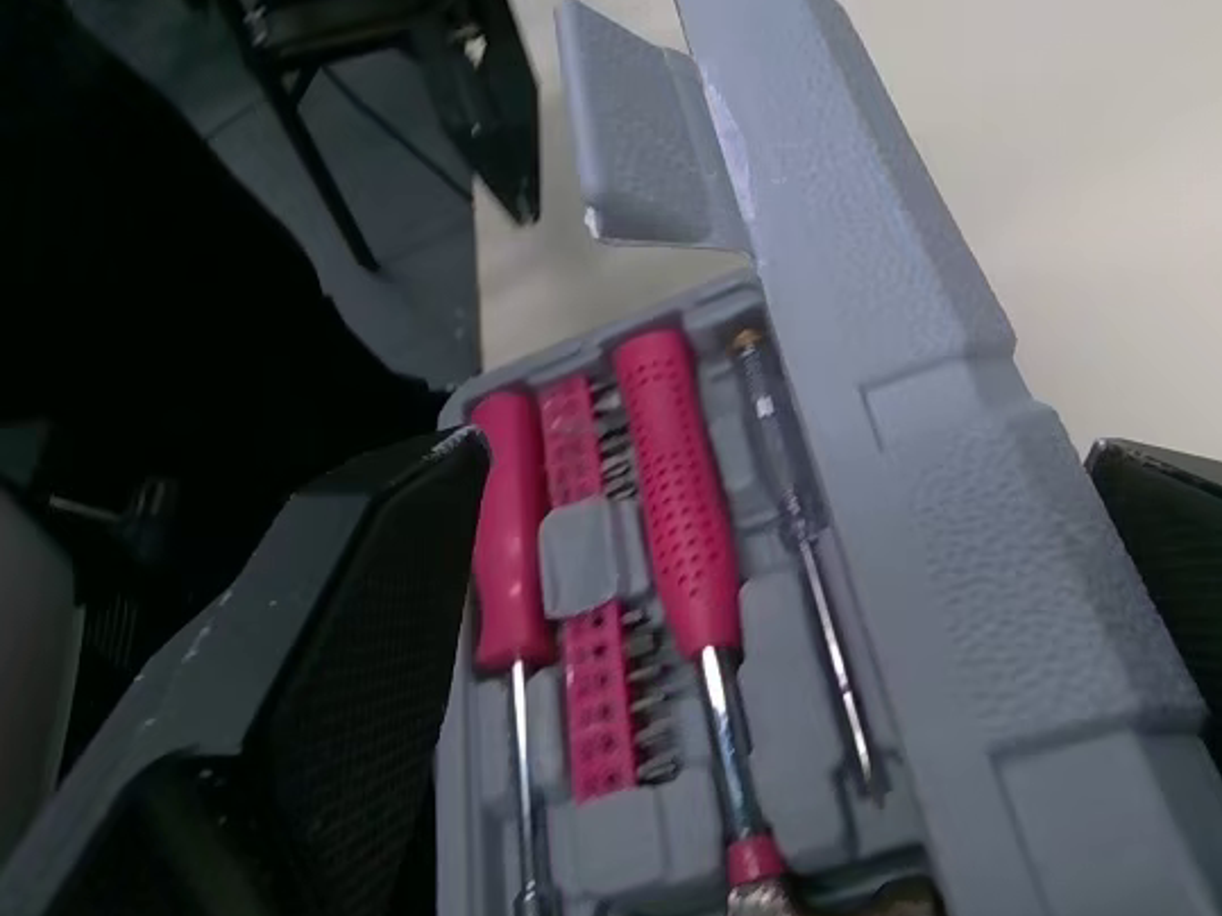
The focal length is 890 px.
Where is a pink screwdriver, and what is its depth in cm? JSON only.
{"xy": [688, 522], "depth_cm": 21.8}
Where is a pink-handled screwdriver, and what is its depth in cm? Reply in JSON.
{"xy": [515, 640], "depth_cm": 22.1}
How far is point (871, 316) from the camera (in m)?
0.08
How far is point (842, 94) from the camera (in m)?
0.10
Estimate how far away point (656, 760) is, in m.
0.20
